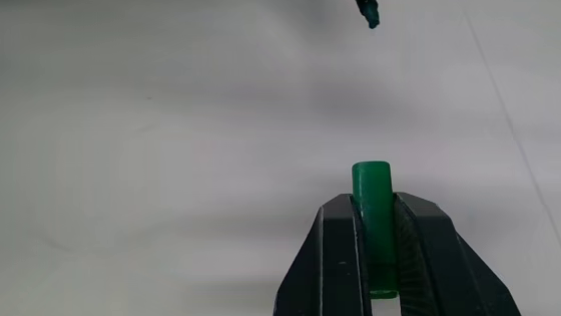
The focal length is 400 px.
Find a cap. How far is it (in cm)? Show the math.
Location: (375, 224)
Edge pixels: (368, 161), (387, 298)
Span in the image = √((387 - 368)² + (298 - 161)²) = 138 px
Real span ≈ 3.4 cm
Distance from the camera = focal length × real span / span in the image = 400 × 3.4 / 138 = 9.9 cm
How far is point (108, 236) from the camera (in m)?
0.170
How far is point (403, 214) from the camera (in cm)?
8.2
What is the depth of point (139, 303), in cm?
16.1
